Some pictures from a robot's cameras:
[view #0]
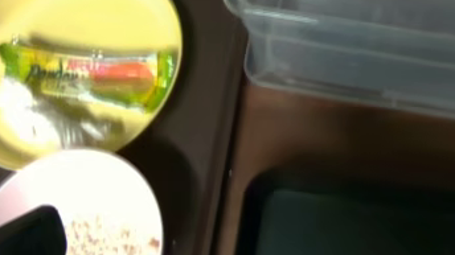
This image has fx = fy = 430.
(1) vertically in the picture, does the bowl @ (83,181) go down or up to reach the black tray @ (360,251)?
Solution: down
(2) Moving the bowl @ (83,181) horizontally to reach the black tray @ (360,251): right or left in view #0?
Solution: right
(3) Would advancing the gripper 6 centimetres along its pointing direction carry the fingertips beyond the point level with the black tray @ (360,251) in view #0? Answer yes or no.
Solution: no
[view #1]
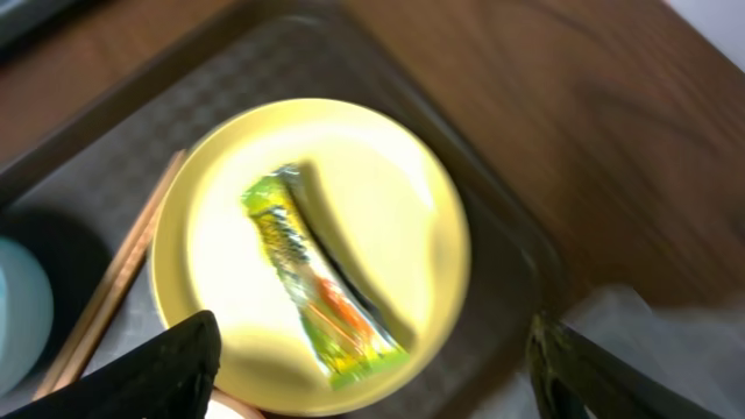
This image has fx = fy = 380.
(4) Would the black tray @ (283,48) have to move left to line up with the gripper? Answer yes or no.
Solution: no
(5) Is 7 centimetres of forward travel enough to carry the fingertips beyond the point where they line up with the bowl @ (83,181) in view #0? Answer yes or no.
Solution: no
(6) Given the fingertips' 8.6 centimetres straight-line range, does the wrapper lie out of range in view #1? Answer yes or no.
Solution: yes
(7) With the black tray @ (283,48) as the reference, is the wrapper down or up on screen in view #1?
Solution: down
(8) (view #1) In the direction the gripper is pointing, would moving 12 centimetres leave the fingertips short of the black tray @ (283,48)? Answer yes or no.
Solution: yes
